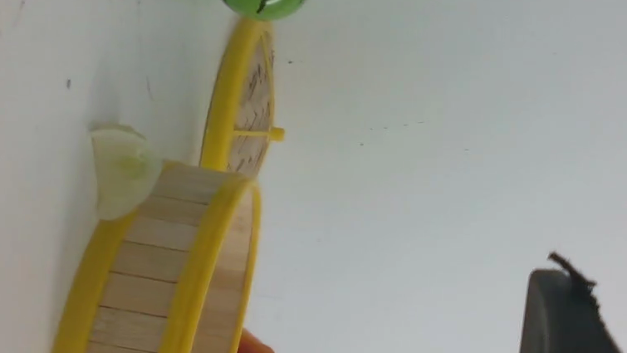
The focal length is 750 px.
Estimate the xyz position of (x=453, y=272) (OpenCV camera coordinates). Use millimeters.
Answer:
(160, 109, 852)

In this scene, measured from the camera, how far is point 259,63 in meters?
0.672

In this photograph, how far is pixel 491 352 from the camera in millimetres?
871

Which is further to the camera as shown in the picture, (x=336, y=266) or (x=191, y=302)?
(x=336, y=266)

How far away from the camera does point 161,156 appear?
1.703 ft

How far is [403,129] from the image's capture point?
0.818 metres

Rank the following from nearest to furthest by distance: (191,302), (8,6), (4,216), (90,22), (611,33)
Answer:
(8,6) → (4,216) → (90,22) → (191,302) → (611,33)

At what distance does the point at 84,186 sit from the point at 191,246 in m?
0.067

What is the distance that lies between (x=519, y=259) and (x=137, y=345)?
0.550 metres

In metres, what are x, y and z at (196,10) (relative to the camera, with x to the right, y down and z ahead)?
(-0.083, -0.118, 0.532)

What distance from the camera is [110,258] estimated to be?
40.8 cm

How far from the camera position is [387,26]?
78.8 cm

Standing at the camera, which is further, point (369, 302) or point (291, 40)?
point (369, 302)

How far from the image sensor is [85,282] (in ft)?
1.313

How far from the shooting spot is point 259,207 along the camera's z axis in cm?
55.4

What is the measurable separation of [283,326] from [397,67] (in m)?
0.333

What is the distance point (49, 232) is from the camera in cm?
34.9

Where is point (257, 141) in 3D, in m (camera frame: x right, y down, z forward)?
(-0.053, -0.033, 0.707)

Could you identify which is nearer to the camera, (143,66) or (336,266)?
(143,66)

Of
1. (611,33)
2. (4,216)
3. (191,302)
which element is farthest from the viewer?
(611,33)

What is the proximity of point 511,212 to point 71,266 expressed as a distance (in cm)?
55.7

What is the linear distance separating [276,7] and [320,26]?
291mm

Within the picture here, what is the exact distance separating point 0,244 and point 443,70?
57.5cm
